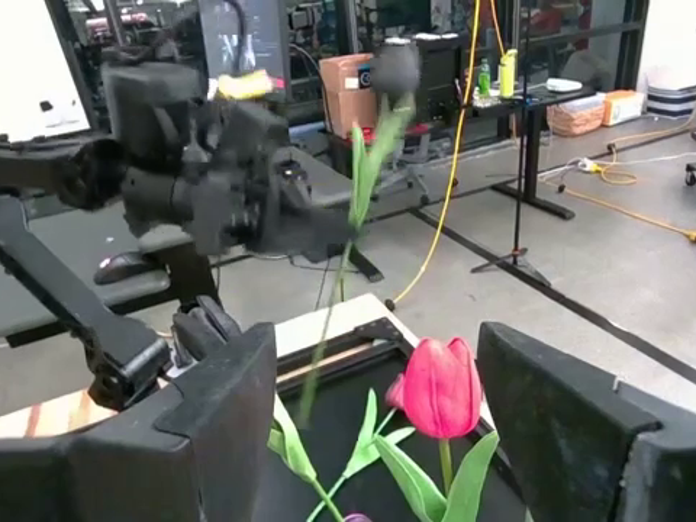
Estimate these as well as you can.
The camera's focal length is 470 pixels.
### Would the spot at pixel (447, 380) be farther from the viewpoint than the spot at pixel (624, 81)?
no

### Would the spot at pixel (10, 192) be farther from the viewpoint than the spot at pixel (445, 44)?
no

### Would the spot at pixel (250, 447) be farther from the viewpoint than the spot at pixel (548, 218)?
no

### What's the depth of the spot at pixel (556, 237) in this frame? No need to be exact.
Somewhere near 9 feet.

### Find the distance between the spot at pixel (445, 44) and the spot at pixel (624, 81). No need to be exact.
Estimated: 12 feet.

